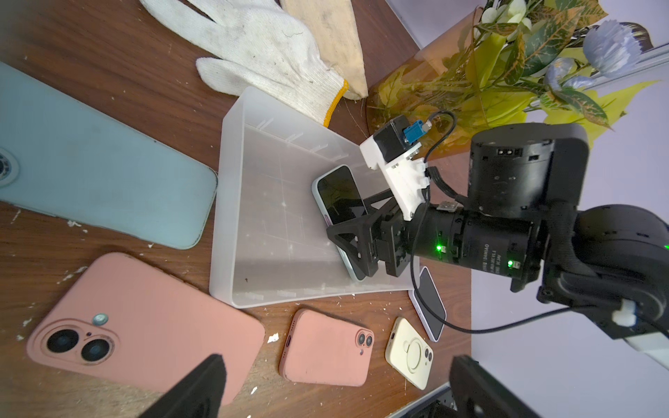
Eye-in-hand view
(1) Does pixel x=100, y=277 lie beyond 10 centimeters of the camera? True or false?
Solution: True.
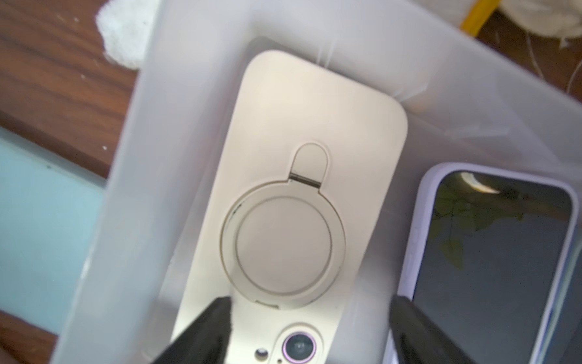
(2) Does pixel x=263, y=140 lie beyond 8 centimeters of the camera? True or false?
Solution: True.
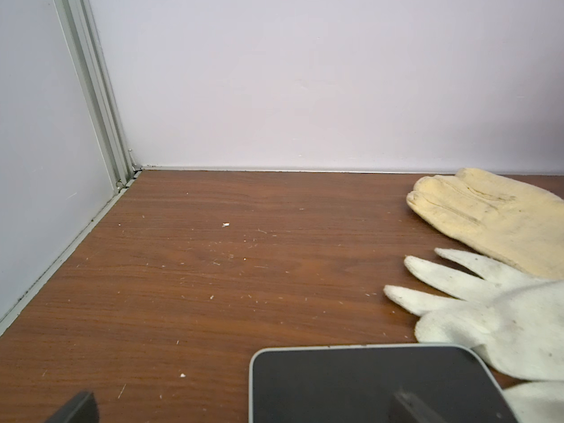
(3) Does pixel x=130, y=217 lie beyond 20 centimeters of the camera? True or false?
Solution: True.
